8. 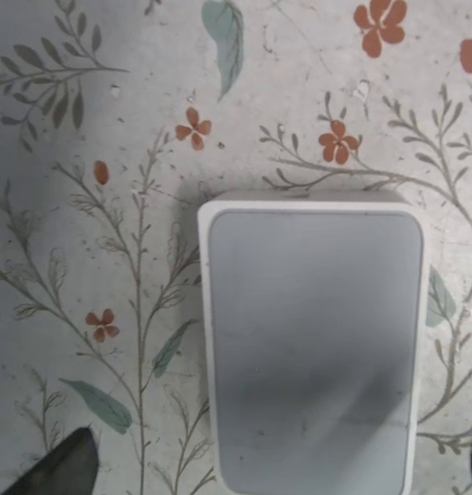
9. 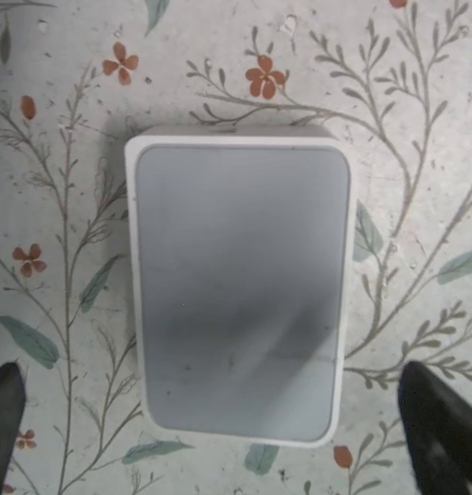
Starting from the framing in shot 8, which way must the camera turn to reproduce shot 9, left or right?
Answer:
right
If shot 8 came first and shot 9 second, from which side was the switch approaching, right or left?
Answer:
right
